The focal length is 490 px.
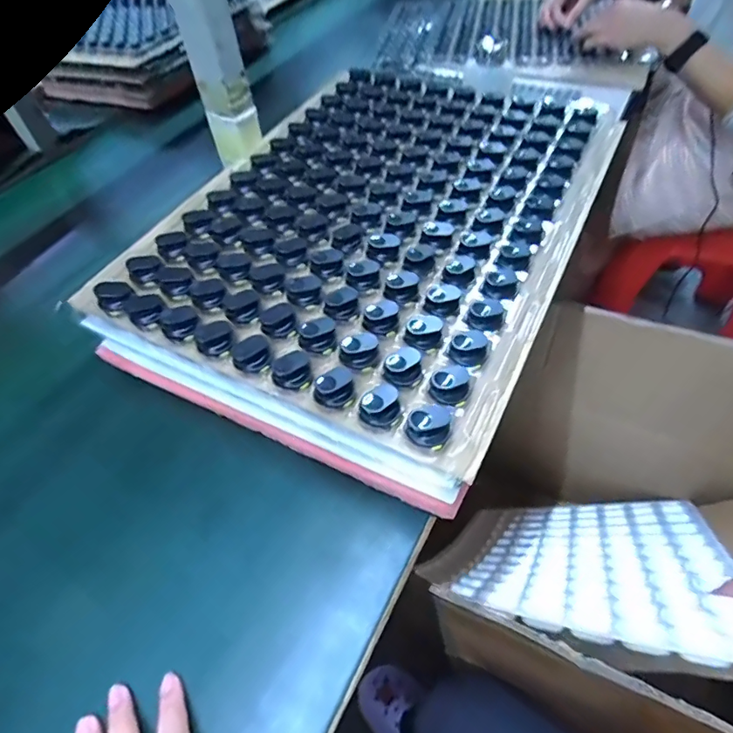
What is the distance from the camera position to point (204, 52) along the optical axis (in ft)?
1.613

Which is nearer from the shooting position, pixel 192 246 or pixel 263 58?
pixel 192 246

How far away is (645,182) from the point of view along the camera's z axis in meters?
0.907

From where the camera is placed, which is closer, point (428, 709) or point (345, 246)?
point (345, 246)

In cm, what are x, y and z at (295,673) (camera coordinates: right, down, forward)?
(-4.9, 21.0, 33.2)

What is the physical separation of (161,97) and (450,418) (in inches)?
31.72

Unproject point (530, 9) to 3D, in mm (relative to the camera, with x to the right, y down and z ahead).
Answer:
(325, -705, 958)

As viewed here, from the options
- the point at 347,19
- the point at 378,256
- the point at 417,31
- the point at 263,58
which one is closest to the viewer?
the point at 378,256

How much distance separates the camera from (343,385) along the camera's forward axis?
343 millimetres

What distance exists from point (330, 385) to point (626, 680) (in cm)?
33.0

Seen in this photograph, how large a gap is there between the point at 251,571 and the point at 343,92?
1.830ft

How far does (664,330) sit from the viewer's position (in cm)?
60.0

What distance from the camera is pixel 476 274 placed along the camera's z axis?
41.9 cm

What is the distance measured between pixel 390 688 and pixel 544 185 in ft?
2.775

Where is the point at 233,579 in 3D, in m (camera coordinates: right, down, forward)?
(-0.106, 0.170, 0.387)

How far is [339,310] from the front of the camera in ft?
1.297

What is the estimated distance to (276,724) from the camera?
0.313m

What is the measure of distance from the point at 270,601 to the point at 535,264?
0.346 meters

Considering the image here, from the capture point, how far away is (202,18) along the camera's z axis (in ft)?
1.525

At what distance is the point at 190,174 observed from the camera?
927 mm

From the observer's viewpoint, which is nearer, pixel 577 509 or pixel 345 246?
pixel 345 246

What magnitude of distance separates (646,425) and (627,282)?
55.4cm

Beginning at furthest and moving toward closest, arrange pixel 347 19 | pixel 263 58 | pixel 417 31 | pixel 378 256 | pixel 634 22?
pixel 347 19
pixel 263 58
pixel 417 31
pixel 634 22
pixel 378 256
